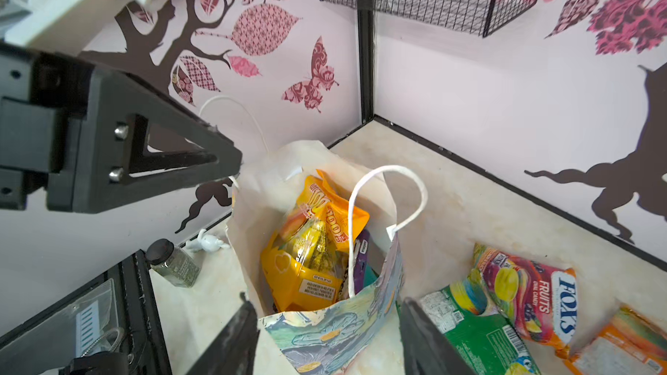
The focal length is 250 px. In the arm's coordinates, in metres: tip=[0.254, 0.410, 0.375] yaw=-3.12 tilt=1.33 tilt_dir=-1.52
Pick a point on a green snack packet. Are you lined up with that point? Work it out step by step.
Green snack packet: pixel (460, 307)
Going straight down, the gripper lands: below the picture
Error right in the picture ~ 0.162 m
Error up in the picture ~ 0.114 m
Picture right, in the arm's axes = (cos(yaw), sin(yaw)) = (cos(-3.12), sin(-3.12)) = (-1.000, -0.022)
Picture up, in the arm's axes = (-sin(yaw), cos(yaw)) = (0.022, -1.000)
Move = error right * picture right + error up * picture up = 0.162 * (-1.000, -0.022) + 0.114 * (0.022, -1.000) = (-0.159, -0.118) m
Target = tip + move = (0.254, 0.410) + (-0.159, -0.118) = (0.095, 0.292) m
Length of the move = sqrt((-0.159)**2 + (-0.118)**2) = 0.198 m
Lined up (within 0.02 m)? 0.198 >= 0.02, so no
